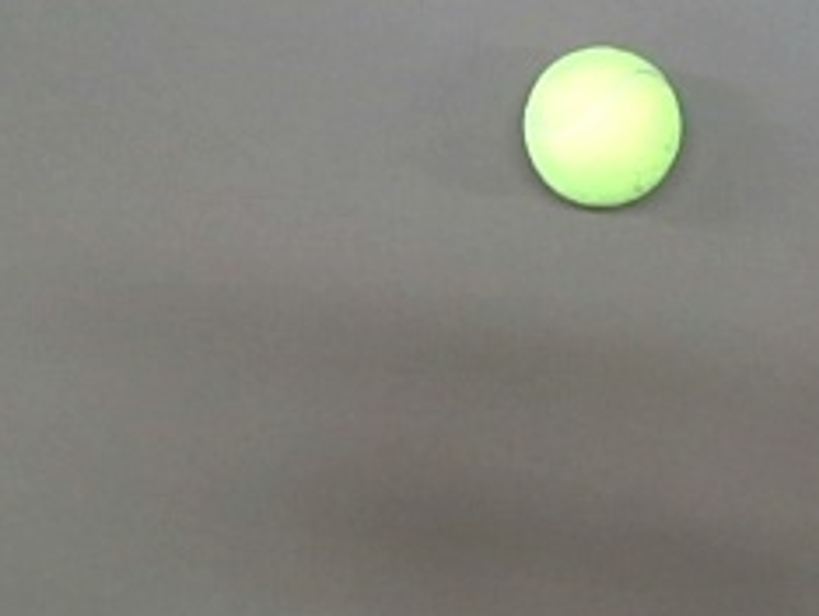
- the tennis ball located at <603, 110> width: 6 centimetres
